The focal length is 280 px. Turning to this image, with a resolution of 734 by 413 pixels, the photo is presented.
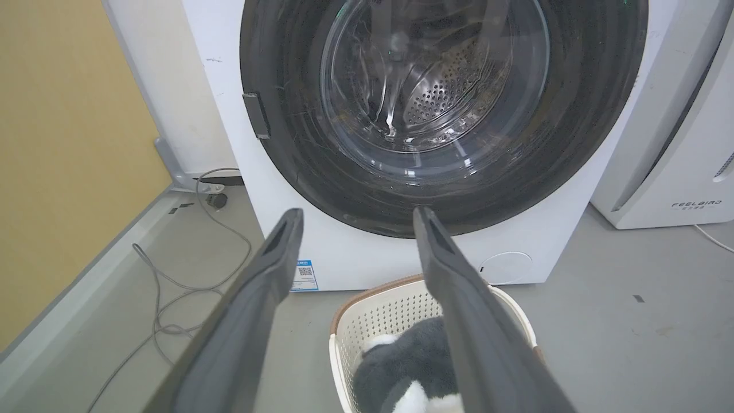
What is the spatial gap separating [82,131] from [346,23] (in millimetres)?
788

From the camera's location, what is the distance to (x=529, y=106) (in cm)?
39.2

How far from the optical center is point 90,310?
69.9 centimetres

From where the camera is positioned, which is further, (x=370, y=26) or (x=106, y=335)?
(x=106, y=335)

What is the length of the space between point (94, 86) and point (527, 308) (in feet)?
4.03

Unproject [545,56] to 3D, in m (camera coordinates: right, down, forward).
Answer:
(0.240, -0.192, 0.355)

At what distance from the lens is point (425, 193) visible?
457 mm

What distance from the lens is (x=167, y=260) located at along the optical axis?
82.7cm

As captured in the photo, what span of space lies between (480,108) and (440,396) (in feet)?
1.47

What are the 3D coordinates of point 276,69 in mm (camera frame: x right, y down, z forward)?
(-108, -165, 343)

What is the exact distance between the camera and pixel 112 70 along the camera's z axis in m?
0.76

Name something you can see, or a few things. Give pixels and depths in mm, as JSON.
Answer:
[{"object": "door", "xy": [298, 114], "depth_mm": 386}]

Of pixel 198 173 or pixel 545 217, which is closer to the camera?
pixel 545 217

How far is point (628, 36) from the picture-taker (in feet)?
0.96

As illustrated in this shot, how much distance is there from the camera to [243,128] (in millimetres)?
408

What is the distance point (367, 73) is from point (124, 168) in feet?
2.76

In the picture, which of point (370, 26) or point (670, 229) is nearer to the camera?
point (370, 26)

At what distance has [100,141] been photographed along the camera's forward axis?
2.432ft
